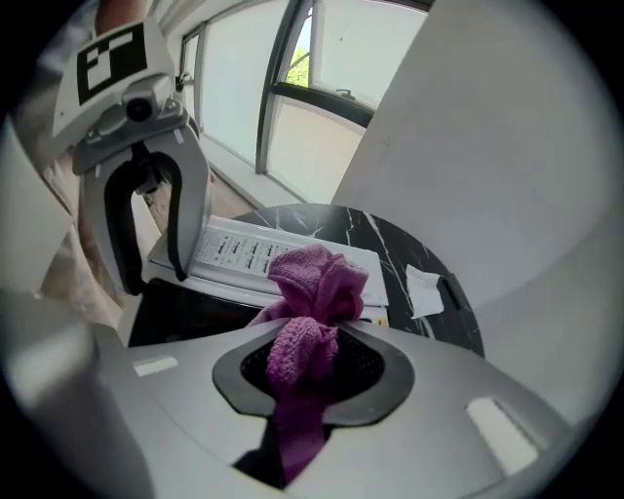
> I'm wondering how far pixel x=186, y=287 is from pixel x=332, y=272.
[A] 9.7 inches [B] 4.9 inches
[B] 4.9 inches
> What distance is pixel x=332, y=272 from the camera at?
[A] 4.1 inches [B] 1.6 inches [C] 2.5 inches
[A] 4.1 inches
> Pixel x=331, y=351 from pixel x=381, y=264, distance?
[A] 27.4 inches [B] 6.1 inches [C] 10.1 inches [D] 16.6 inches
[C] 10.1 inches
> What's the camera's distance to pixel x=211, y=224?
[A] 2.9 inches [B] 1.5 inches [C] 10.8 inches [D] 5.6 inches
[D] 5.6 inches
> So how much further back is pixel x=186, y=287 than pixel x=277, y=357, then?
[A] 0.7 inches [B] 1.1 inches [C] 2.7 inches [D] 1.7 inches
[D] 1.7 inches
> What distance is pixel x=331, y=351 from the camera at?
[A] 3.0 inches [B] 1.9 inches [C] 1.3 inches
[A] 3.0 inches
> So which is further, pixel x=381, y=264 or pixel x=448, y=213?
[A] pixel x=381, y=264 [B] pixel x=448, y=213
[B] pixel x=448, y=213
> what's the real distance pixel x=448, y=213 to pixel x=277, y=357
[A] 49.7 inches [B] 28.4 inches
[B] 28.4 inches
